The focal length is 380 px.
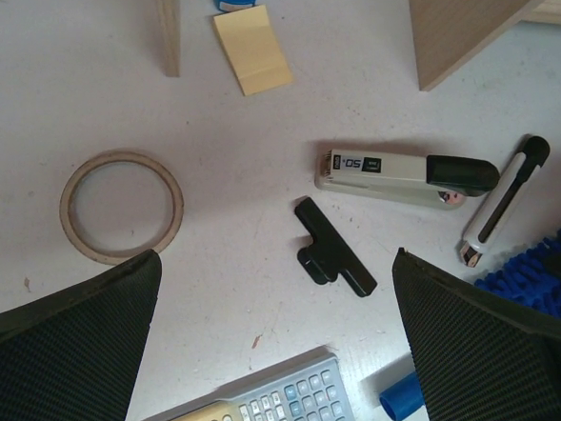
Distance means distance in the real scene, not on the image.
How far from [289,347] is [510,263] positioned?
0.227m

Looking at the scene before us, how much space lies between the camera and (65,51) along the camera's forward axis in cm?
31.4

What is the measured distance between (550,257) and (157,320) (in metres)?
0.358

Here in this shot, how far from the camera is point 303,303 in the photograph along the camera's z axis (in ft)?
1.053

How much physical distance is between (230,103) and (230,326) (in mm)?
194

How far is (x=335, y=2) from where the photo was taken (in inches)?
14.91

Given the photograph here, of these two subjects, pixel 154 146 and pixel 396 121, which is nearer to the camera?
pixel 154 146

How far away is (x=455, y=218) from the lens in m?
0.366

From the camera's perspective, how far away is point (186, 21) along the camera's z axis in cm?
34.2

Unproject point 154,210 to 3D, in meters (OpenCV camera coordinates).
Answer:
(-0.103, 0.000, 0.308)

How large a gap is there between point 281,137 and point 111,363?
265 mm

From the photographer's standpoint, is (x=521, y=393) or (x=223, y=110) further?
(x=223, y=110)

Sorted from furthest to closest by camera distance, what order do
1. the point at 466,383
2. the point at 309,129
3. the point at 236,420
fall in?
the point at 309,129
the point at 236,420
the point at 466,383

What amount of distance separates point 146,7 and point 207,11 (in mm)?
54

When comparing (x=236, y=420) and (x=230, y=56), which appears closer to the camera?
(x=236, y=420)

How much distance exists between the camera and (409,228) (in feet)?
1.162

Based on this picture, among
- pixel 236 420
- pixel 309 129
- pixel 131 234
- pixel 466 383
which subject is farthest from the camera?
pixel 309 129

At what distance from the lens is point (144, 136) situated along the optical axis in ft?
1.038

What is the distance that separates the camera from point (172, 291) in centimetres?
30.1

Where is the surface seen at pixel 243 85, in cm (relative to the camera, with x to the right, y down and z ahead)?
(-3.4, -11.3, 33.9)

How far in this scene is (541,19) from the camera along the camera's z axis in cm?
27.7

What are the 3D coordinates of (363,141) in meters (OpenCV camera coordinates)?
(0.079, -0.066, 0.359)

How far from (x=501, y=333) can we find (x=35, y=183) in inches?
12.82
